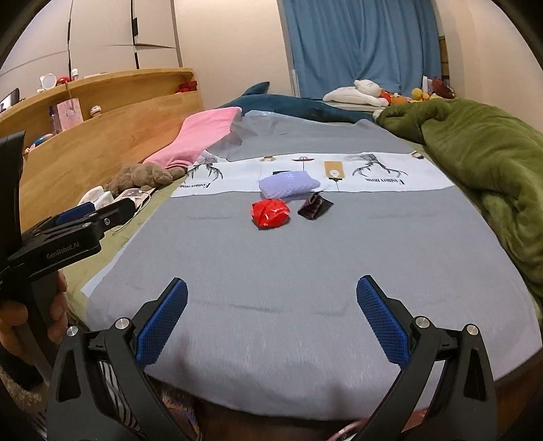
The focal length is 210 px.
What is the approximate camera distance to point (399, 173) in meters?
0.57

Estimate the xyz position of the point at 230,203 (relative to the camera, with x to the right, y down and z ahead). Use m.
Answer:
(-0.105, -0.043, 0.526)

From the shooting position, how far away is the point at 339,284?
28.8 cm

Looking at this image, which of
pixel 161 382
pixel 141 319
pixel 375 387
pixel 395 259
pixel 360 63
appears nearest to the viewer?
pixel 141 319

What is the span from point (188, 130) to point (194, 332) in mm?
1141

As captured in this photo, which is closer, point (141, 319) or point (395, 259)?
point (141, 319)

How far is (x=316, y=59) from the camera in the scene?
5.001 ft

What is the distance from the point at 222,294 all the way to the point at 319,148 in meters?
0.71

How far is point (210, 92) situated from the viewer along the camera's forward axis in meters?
1.29

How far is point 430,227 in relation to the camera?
1.131ft

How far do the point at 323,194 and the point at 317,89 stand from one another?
172.4cm

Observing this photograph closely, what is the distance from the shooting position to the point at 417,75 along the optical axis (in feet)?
4.11

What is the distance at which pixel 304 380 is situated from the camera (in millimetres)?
187

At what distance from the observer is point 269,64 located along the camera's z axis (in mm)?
1134

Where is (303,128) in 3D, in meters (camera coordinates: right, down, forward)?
(0.180, -0.515, 1.081)

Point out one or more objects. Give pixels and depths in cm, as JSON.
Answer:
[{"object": "pouch", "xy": [288, 184], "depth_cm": 48.1}, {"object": "red wrapper", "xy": [270, 212], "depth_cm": 42.8}]

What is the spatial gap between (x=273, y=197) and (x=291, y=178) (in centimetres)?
8.0

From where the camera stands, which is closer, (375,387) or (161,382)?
(375,387)
